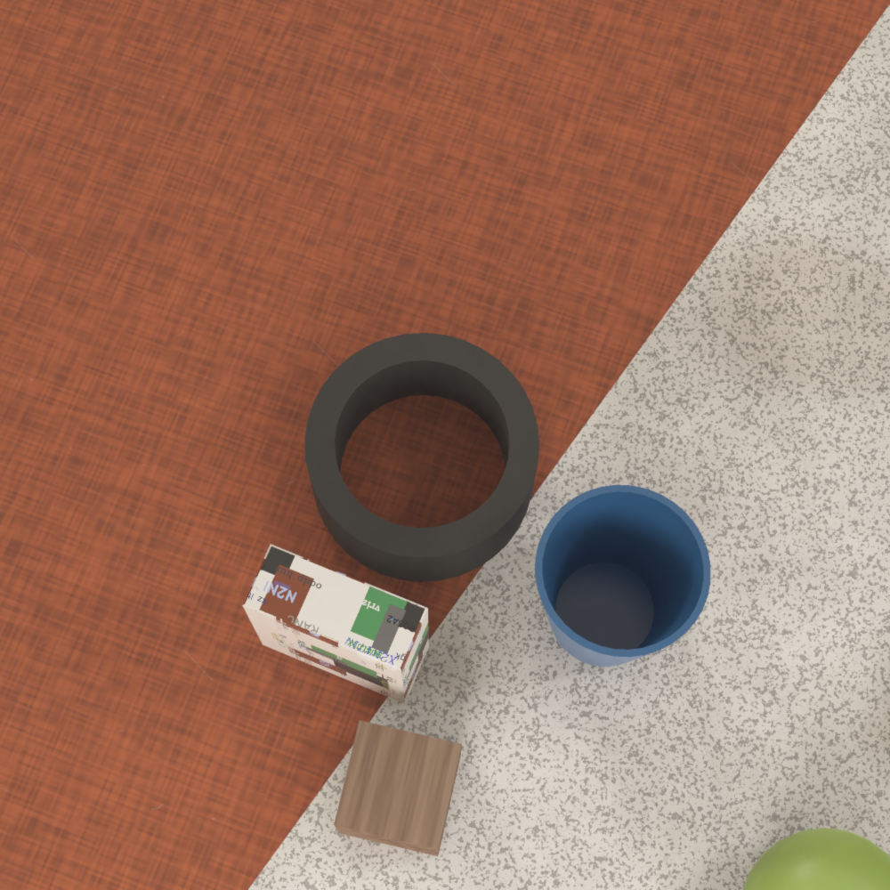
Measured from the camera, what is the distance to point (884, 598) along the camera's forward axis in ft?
2.613

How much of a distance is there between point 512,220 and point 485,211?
14 mm

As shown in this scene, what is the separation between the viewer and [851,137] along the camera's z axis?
863 mm

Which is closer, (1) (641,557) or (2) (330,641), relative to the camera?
(2) (330,641)

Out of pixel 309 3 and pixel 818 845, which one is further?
pixel 309 3

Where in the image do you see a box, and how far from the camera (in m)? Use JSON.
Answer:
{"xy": [338, 623], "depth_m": 0.703}

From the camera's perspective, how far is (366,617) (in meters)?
0.704

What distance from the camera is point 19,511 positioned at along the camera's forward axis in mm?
807

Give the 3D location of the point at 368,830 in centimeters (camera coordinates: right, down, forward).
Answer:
(-3.1, 15.8, 72.3)

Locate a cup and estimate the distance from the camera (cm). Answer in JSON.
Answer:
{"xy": [621, 574], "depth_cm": 79.5}

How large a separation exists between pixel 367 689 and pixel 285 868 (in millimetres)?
85

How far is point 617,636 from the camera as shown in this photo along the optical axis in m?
0.787

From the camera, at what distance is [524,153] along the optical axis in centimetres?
86.0

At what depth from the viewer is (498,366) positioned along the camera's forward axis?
777mm

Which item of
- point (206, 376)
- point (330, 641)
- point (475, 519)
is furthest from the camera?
point (206, 376)

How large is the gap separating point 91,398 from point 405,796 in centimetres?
24.3

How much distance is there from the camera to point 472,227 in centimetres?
84.9

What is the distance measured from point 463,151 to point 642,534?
222mm

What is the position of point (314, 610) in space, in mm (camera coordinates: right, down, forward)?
(-52, 66, 705)
